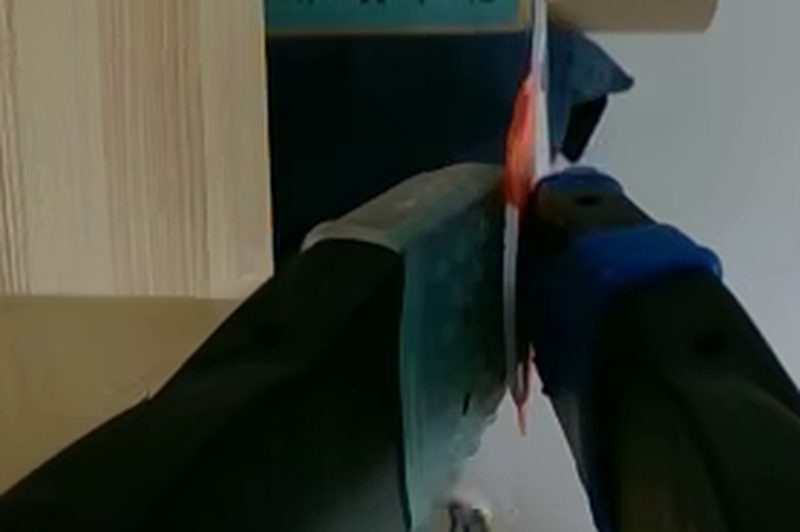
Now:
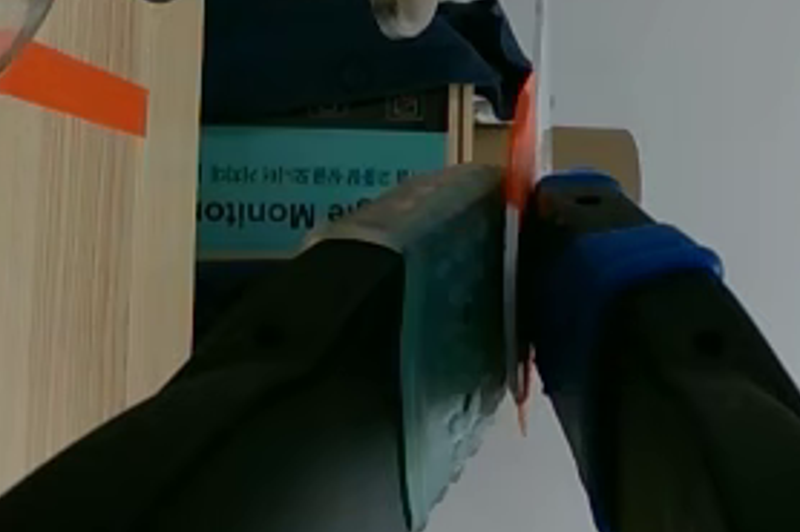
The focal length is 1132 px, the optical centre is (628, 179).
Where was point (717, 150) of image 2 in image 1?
out of view
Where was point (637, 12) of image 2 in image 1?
out of view
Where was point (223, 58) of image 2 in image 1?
out of view
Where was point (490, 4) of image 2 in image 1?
out of view
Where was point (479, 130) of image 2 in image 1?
out of view
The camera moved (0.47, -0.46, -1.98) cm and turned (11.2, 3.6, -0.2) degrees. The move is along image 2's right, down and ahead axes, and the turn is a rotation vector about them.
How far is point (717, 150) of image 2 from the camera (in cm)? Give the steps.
Match in image 1: out of view, so can't triangulate
Estimated depth ≈ 116.7 cm
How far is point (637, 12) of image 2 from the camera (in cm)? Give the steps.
Match in image 1: out of view, so can't triangulate
Estimated depth ≈ 107.1 cm
